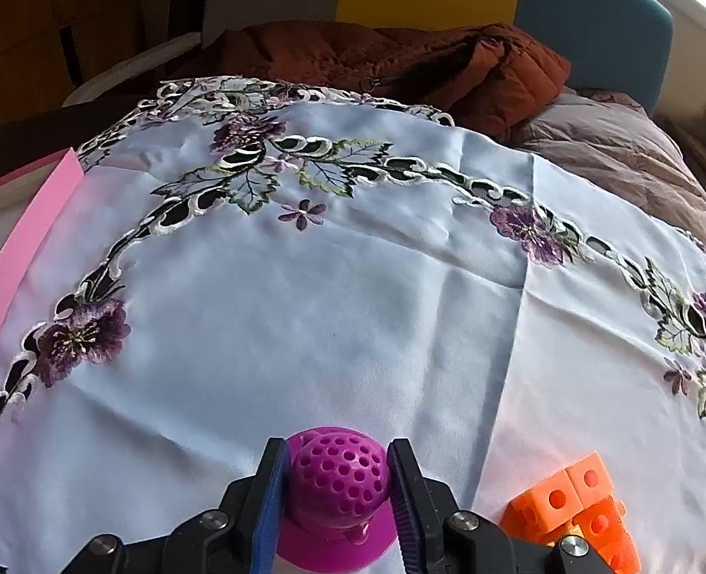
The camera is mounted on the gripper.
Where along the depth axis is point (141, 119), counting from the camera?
12.5 inches
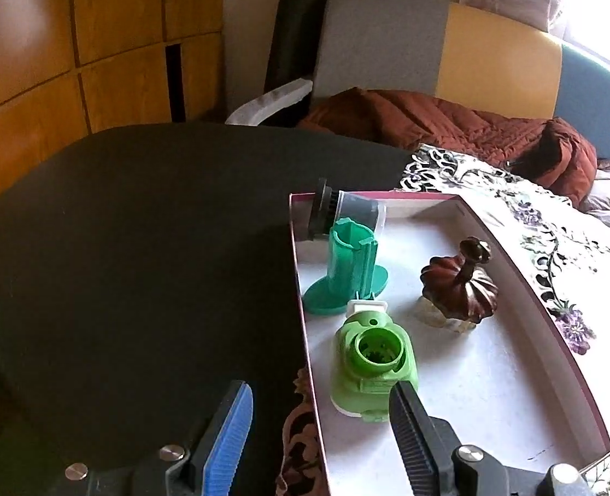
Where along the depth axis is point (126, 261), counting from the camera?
11.7 inches
